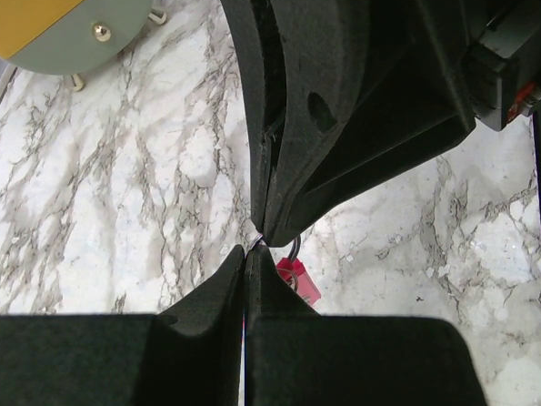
the surface at <343, 139> z distance from camera (inches)	4
proximity winner the surface at <431, 148> vs the surface at <200, 177>	surface at <431, 148>
the surface at <343, 139> / the surface at <235, 293> distance (inches)	2
estimated depth of the surface at <500, 112> (inches)	3
closer to camera (the surface at <396, 22> vs the surface at <235, 67>)	surface at <396, 22>
range to the surface at <235, 293> (inches)	4
distance the surface at <396, 22> to the surface at <235, 67> (inches)	16
